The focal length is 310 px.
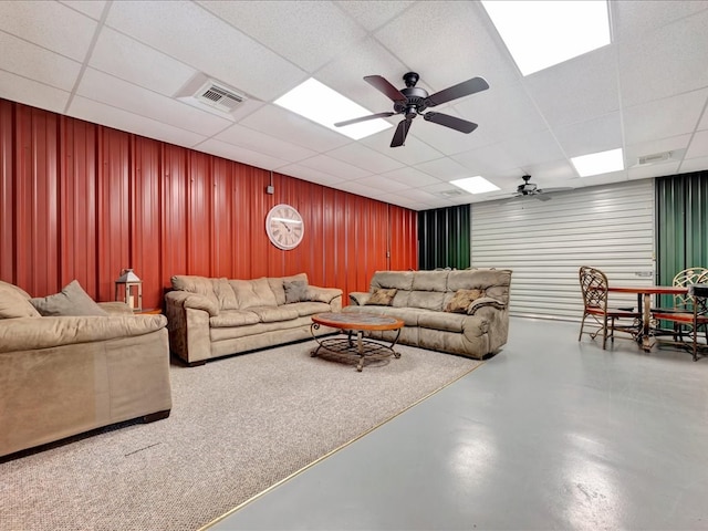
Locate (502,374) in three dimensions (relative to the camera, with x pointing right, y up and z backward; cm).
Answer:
(153, -112, -324)

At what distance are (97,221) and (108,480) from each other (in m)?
3.10

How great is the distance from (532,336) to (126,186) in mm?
6217

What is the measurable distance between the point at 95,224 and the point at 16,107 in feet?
4.13

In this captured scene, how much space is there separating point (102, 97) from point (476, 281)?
192 inches

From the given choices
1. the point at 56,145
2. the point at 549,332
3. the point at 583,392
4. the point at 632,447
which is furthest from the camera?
the point at 549,332

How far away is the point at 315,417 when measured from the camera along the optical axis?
7.48 ft

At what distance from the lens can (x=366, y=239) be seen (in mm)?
7320

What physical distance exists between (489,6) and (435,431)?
9.06ft

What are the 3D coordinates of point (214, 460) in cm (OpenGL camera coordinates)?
(-79, -110, -177)

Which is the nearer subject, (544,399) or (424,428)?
(424,428)

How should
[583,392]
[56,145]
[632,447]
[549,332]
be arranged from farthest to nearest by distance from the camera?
[549,332], [56,145], [583,392], [632,447]

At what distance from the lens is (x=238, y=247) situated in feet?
16.3

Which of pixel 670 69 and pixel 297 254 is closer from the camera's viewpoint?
pixel 670 69

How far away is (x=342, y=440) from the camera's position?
1.98 m

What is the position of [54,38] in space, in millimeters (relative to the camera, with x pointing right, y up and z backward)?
(-2138, 1624, -2242)

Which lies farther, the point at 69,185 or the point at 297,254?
the point at 297,254

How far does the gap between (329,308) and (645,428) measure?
3833mm

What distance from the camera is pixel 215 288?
436cm

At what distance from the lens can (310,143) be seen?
4.14 metres

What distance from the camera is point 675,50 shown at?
7.70 ft

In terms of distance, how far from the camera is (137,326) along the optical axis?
2178mm

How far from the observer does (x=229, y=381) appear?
9.99ft
